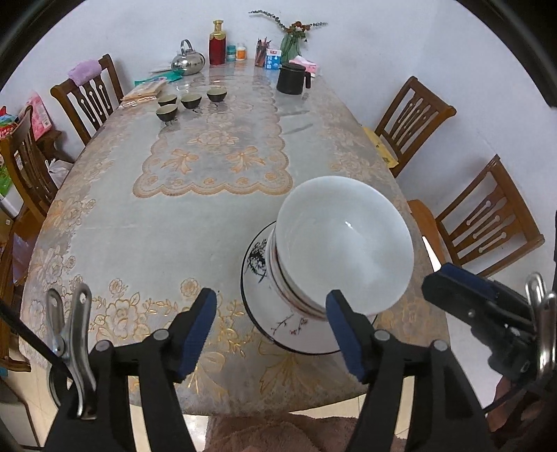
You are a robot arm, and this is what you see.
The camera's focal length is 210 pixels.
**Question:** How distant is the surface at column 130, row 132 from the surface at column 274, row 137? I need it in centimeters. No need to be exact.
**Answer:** 39 cm.

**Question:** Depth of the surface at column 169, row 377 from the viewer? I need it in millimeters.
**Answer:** 55 mm.

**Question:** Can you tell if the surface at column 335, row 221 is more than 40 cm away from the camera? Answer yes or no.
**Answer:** No.

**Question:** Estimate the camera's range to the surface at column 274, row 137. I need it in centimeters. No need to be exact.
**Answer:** 45 cm.

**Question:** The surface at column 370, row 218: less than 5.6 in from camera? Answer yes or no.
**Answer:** No.

